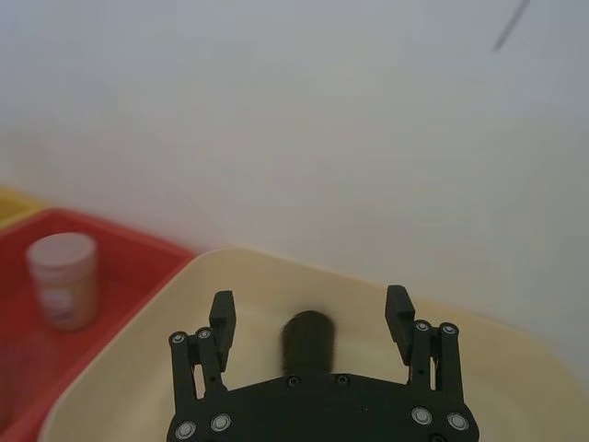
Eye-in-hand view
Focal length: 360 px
Operator: i need the depth for the spot at pixel x=317, y=400
I need it in centimetres. Answer in a sentence.
Robot: The spot at pixel x=317, y=400 sits 10.7 cm from the camera.
Operator: In the actual world, the spot at pixel x=512, y=68 is how far from the spot at pixel x=490, y=294? I need it in centimetres. Answer in a sentence.
Robot: A string stretched from the spot at pixel x=512, y=68 to the spot at pixel x=490, y=294 would measure 19.9 cm.
Operator: need distance the spot at pixel x=508, y=331 to the spot at pixel x=301, y=259
I need it in centimetres. Reply in plain English.
Robot: Straight-line distance, the spot at pixel x=508, y=331 to the spot at pixel x=301, y=259: 20.8 cm.
Operator: Depth ordering question: the spot at pixel x=193, y=57 in front of the spot at pixel x=512, y=68 relative to the camera? Yes or no?
Robot: no
Operator: Camera distance of the spot at pixel x=301, y=259? I need it in centimetres. Answer in a sentence.
Robot: The z-distance from the camera to the spot at pixel x=301, y=259 is 37.5 cm.
